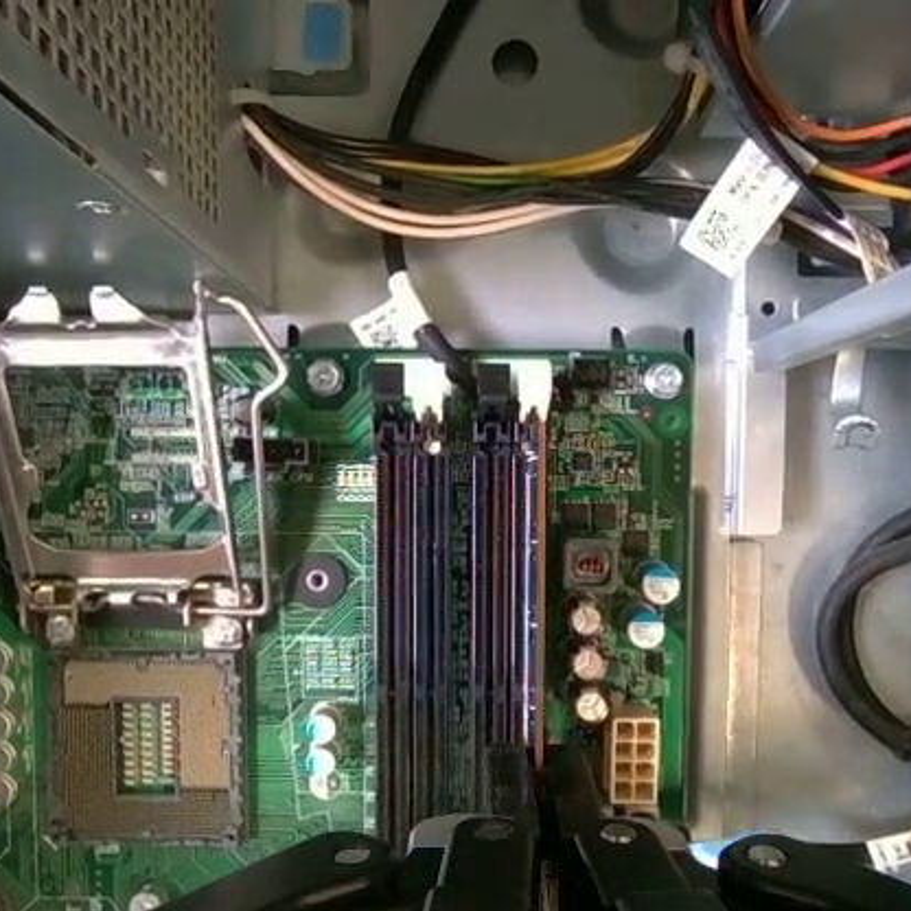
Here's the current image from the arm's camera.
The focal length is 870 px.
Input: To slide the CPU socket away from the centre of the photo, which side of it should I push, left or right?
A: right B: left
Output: A
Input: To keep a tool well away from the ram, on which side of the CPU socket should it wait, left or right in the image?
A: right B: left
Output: B
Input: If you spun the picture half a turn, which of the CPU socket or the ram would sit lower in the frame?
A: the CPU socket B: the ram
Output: B
